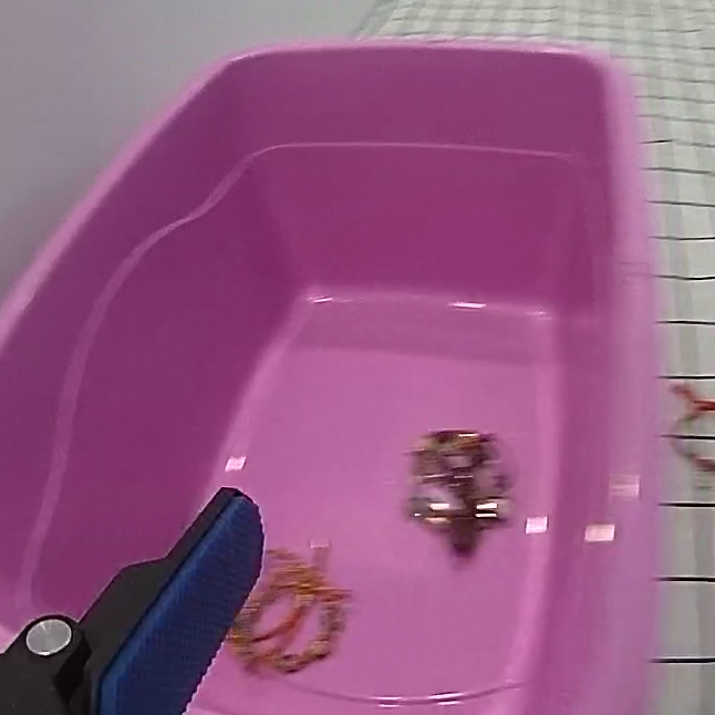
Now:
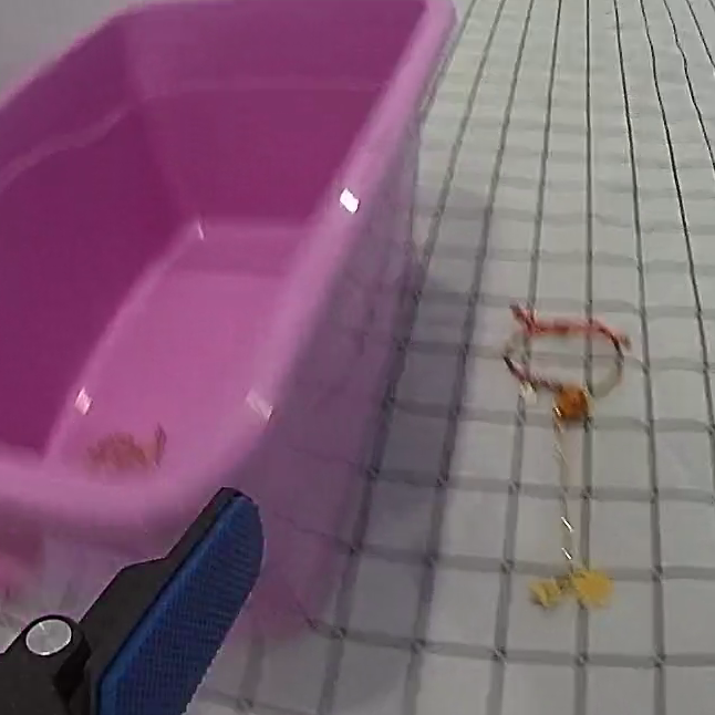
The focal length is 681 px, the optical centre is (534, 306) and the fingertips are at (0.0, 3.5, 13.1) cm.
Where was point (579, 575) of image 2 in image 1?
out of view
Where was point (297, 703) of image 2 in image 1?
out of view
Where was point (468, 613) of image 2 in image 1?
[676, 706]
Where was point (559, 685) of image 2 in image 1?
out of view
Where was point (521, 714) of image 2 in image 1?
out of view
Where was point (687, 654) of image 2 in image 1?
out of view
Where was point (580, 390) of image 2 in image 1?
out of view
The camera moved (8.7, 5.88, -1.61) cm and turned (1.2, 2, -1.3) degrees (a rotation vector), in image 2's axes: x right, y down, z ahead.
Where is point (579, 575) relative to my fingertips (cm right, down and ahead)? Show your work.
Same point in image 1: out of view, so can't triangulate
Estimated depth ≈ 32.0 cm
Right of the camera ≈ 2.2 cm
Down from the camera ≈ 13.4 cm
From the fingertips = (right, down, depth) - fingertips = (2.2, 13.4, 32.0) - (0.0, 3.5, 13.1) = (2.2, 9.9, 18.9) cm
Between the fingers? no
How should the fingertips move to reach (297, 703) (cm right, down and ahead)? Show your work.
Same point in image 1: out of view, so can't triangulate
Estimated depth ≈ 26.0 cm
Right of the camera ≈ -10.9 cm
Down from the camera ≈ 18.2 cm
From the fingertips = (right, down, depth) - fingertips = (-10.9, 18.2, 26.0) - (0.0, 3.5, 13.1) = (-10.9, 14.7, 12.9) cm
Between the fingers? no
